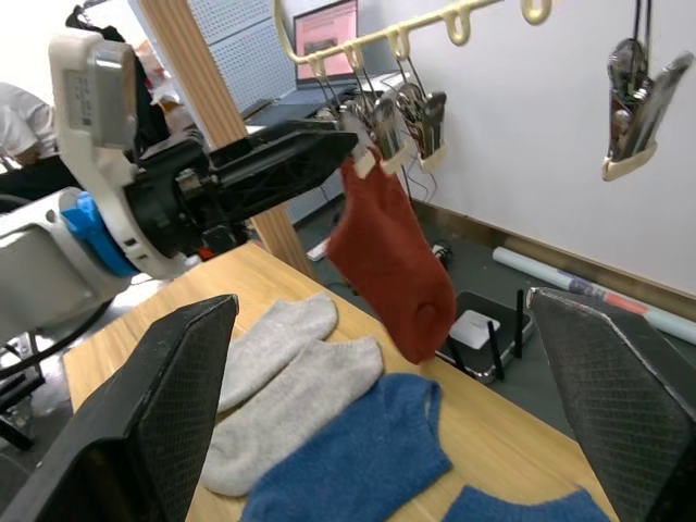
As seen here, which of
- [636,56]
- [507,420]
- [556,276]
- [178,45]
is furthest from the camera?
[556,276]

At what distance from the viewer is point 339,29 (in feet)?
4.471

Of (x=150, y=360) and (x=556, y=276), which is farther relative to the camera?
(x=556, y=276)

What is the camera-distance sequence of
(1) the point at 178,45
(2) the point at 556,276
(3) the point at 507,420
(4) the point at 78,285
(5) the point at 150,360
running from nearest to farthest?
(5) the point at 150,360 → (4) the point at 78,285 → (3) the point at 507,420 → (1) the point at 178,45 → (2) the point at 556,276

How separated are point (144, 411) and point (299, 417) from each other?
319mm

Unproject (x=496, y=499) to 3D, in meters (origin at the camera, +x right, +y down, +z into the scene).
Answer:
(0.093, 0.156, 0.267)

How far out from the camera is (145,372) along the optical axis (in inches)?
2.64

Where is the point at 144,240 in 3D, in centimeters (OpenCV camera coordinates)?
(-10.0, -0.7, 20.4)

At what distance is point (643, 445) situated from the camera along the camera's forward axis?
65mm

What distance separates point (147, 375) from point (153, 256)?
6.19 inches

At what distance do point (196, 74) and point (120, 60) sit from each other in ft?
1.169

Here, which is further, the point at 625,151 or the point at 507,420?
the point at 507,420

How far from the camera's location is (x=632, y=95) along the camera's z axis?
156mm

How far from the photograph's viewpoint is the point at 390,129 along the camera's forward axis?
23.2 cm

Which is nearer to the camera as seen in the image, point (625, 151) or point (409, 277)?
point (625, 151)

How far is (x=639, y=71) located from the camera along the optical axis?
0.153 meters

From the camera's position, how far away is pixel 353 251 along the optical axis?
0.287 m

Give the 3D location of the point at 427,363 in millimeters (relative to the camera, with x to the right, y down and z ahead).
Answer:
(68, 94, 369)

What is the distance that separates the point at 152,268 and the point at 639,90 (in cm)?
22.4

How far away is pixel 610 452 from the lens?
0.238ft

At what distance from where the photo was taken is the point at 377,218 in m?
0.277

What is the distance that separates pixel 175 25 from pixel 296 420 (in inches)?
17.08

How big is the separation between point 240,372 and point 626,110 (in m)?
0.382
